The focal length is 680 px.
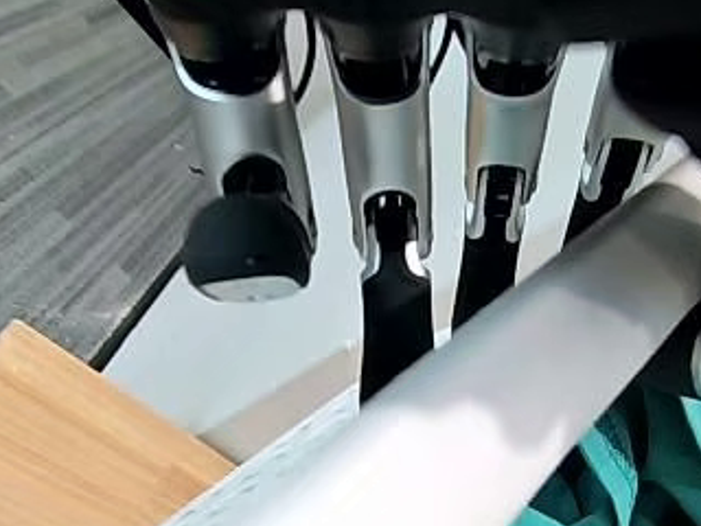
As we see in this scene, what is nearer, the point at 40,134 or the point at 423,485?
the point at 423,485

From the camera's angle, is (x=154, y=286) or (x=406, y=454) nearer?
(x=406, y=454)

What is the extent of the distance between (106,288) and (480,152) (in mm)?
1067

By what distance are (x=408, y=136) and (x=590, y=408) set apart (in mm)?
51

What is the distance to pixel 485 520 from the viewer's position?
0.069 meters

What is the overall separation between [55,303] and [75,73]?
49.1 centimetres

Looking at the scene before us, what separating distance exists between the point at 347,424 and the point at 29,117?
1.251 metres

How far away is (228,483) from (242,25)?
0.113 m

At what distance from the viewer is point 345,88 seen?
106 mm

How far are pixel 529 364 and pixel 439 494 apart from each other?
0.021m

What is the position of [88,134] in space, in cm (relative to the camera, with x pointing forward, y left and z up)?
(129.4, 41.7, 19.8)

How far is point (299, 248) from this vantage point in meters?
0.090

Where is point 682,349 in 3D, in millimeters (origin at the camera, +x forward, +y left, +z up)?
(96, -50, -12)

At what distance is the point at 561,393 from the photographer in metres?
0.079

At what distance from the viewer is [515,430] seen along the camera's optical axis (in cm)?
7.5

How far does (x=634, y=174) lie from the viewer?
117 mm

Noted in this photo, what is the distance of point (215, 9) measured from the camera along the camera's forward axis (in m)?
0.073

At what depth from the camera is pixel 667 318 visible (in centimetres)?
8.9

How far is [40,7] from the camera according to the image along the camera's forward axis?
54.42 inches

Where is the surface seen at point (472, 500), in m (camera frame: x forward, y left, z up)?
(0.069, -0.013, -0.025)
